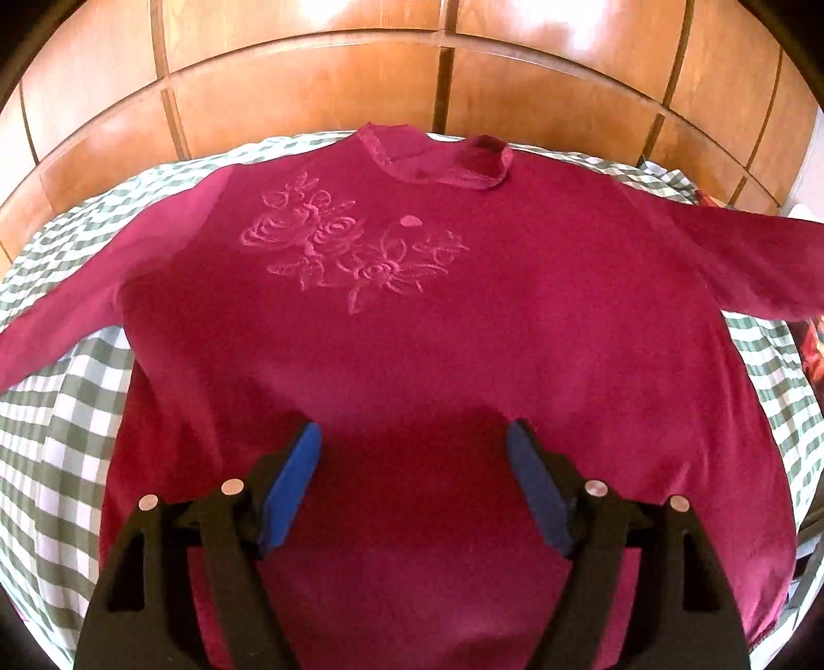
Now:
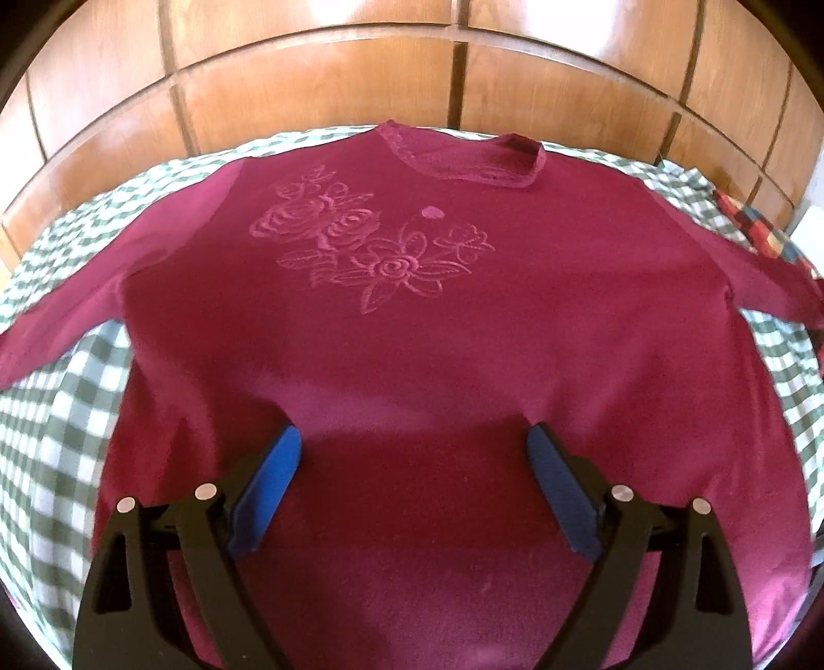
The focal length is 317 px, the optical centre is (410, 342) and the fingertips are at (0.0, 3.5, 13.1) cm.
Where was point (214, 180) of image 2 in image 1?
[204, 187]
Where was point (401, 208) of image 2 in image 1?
[381, 214]
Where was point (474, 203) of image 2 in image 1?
[449, 206]
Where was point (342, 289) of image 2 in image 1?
[329, 293]
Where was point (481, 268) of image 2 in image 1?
[457, 269]
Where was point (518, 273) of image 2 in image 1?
[493, 274]
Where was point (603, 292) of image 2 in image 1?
[576, 290]
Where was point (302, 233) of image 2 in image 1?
[290, 240]
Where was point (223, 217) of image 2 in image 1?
[214, 225]
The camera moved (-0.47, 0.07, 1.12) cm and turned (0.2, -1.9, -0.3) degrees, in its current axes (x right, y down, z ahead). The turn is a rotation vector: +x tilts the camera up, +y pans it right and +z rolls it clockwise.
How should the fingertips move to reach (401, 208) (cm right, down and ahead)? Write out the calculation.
Match in image 1: (381, 214)
Lens distortion: small
Corrected for the turn = (381, 214) rotated by (-0.2, 1.9, 0.3) degrees = (392, 215)
Parallax in x = 392 − 401 = -9 px, too small to triangulate
Estimated depth ≈ 16.5 cm
Right of the camera ≈ -0.5 cm
Down from the camera ≈ -7.5 cm
Offset = (right, down, depth) − fingertips = (-0.5, -7.5, 16.5) − (0.0, 3.5, 13.1) = (-0.5, -11.0, 3.4) cm
Between the fingers? no
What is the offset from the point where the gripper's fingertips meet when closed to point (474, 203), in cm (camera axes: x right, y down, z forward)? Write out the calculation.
Match in image 1: (449, 206)
Lens distortion: too large to triangulate
Estimated depth ≈ 17.1 cm
Right of the camera ≈ 3.7 cm
Down from the camera ≈ -8.2 cm
Offset = (right, down, depth) − fingertips = (3.7, -8.2, 17.1) − (0.0, 3.5, 13.1) = (3.7, -11.7, 4.0) cm
Between the fingers? no
